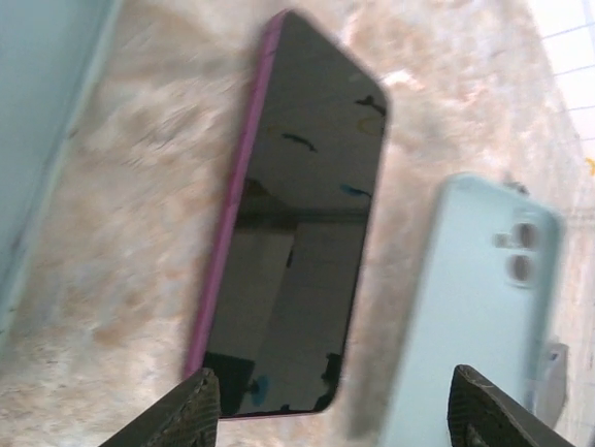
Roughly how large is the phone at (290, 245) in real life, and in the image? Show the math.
True size ~ 14.4 cm
Edge pixels: (253, 416), (334, 43)
Apparent size = sqrt((334 - 253)**2 + (416 - 43)**2) = 382 px
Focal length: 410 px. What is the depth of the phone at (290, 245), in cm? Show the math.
Depth = focal length * true size / apparent size = 410 * 14.4 / 382 = 15.5 cm
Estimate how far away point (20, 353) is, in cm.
9.7
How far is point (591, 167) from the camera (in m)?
0.626
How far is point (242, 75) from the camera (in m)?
0.142
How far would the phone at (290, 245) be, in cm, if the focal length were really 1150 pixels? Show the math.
Depth = focal length * true size / apparent size = 1150 * 14.4 / 382 = 43.4 cm
